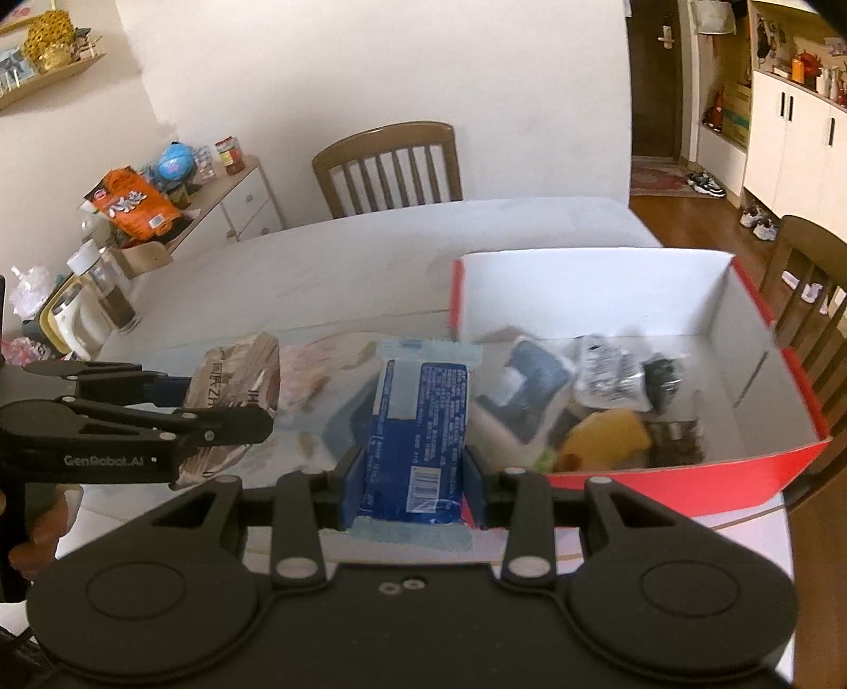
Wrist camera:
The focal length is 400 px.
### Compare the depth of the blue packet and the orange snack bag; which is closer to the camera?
the blue packet

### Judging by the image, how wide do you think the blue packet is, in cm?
approximately 3.5 centimetres

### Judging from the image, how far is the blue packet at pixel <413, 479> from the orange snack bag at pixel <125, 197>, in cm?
approximately 98.3 centimetres

